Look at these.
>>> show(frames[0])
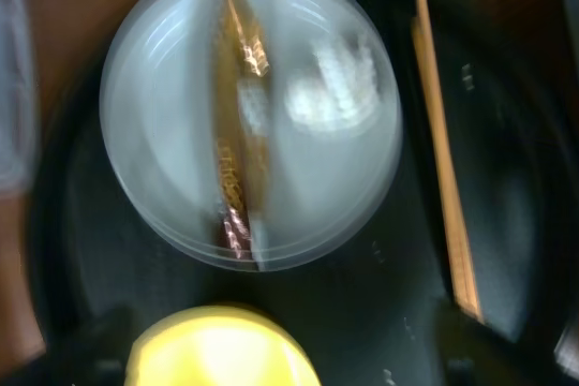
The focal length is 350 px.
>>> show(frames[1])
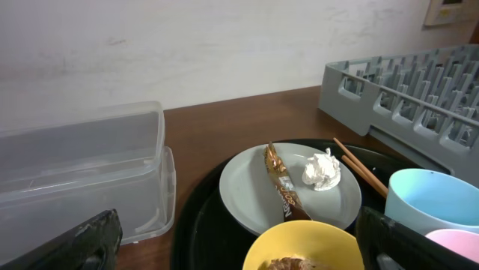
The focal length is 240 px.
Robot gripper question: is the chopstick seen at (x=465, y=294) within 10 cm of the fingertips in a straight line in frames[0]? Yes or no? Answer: No
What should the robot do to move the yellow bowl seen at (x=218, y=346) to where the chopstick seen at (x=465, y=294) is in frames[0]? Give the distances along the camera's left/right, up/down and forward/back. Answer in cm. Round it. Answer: Right: 16 cm, up: 3 cm, forward: 2 cm
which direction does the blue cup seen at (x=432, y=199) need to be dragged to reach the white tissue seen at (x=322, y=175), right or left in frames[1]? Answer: Left
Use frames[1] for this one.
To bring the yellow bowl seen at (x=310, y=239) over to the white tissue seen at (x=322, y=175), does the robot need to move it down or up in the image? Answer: Up
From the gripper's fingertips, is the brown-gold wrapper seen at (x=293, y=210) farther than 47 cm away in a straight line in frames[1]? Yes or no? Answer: No
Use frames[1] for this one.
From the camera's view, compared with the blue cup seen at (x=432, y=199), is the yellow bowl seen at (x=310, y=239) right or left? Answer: Left
